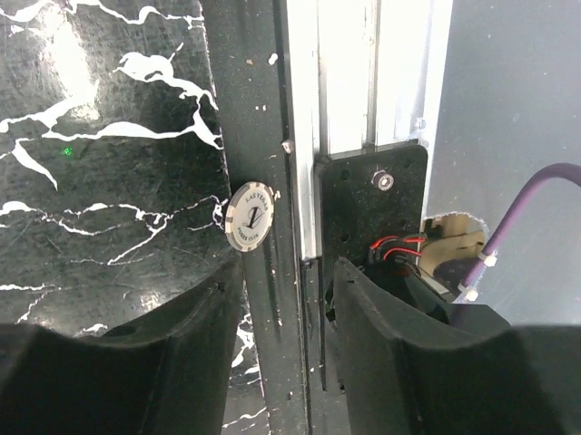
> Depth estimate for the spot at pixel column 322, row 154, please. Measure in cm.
19.8 cm
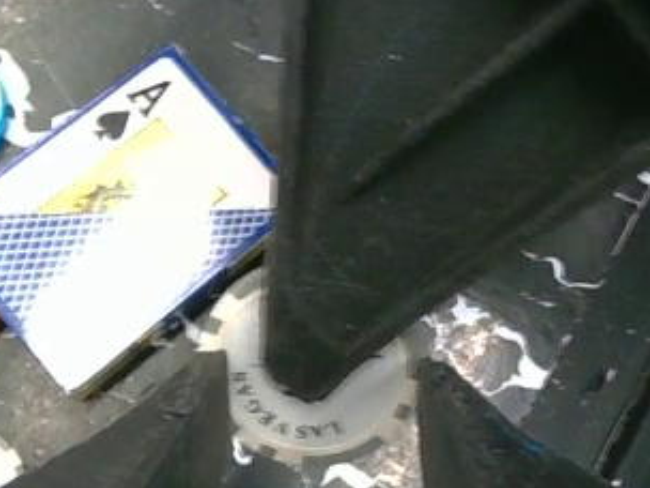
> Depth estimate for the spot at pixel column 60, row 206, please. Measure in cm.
24.5 cm
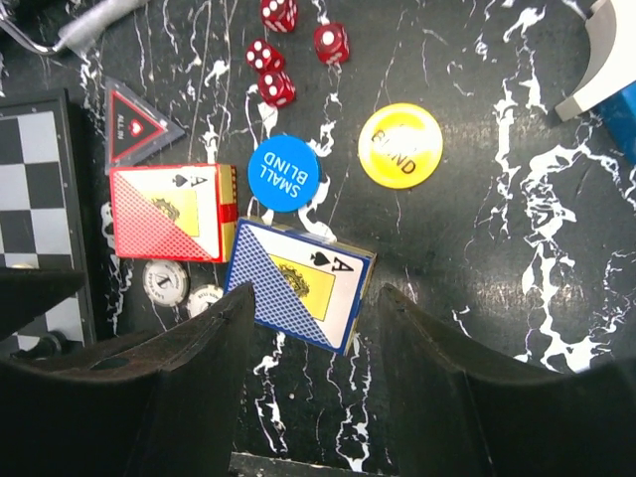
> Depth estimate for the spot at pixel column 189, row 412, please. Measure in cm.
7.6 cm
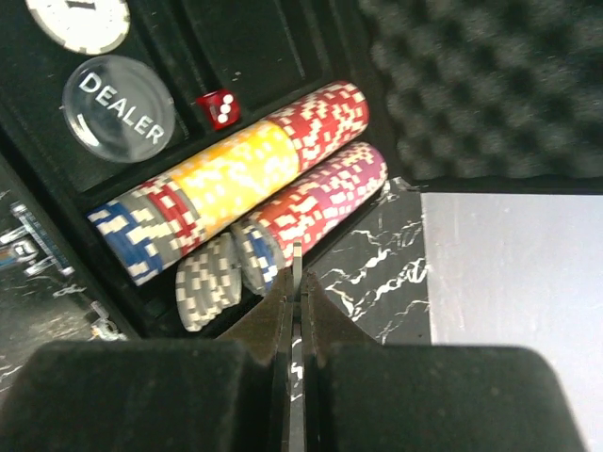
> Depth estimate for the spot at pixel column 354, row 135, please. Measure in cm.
24.8 cm
